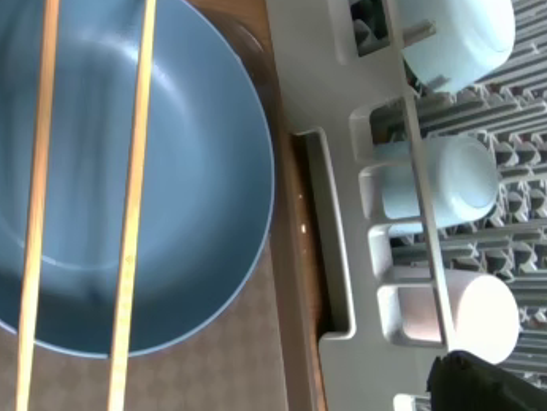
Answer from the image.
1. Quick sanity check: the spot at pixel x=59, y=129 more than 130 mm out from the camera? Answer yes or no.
yes
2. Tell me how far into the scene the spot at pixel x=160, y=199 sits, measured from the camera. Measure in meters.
0.315 m from the camera.
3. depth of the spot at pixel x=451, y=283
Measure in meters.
Roughly 0.352 m.
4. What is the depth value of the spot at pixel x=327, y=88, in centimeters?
37.2 cm or so.
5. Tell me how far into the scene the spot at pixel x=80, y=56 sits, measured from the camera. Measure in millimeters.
Somewhere near 288 mm.
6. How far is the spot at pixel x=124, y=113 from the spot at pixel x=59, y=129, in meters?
Around 0.044 m.
